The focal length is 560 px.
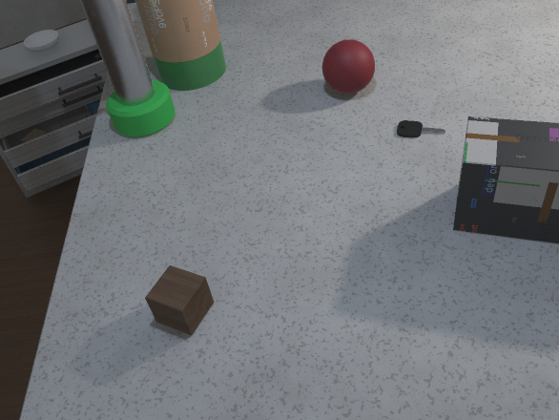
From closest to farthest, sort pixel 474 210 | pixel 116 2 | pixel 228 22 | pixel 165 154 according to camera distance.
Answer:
pixel 474 210 < pixel 116 2 < pixel 165 154 < pixel 228 22

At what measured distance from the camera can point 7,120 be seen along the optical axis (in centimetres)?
174.5

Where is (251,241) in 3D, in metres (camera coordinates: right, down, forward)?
(-0.025, 0.028, 0.508)

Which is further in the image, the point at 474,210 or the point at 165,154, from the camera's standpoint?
the point at 165,154

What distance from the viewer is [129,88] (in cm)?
61.0

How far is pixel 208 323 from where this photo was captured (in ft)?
1.48

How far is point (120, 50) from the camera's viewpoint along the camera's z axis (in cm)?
57.9

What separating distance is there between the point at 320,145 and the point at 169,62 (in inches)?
8.77

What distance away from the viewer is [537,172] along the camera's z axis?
0.42 metres

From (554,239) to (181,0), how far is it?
17.70 inches

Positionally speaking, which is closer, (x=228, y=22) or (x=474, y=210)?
(x=474, y=210)

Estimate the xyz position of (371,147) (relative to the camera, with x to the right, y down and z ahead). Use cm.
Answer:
(9.5, -6.4, 58.0)

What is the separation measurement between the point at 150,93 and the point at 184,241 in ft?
0.66

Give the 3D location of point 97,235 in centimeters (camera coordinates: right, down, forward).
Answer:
(-17.4, 2.4, 53.7)

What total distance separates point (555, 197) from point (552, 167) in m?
0.03

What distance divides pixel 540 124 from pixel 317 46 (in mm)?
358

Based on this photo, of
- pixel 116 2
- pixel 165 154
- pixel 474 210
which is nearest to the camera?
pixel 474 210

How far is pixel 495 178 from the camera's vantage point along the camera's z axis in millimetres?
436

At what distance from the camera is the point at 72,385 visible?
1.395 ft

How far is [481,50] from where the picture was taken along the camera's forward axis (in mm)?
683

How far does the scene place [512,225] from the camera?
1.523 ft

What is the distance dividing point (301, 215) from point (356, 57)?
19.9cm
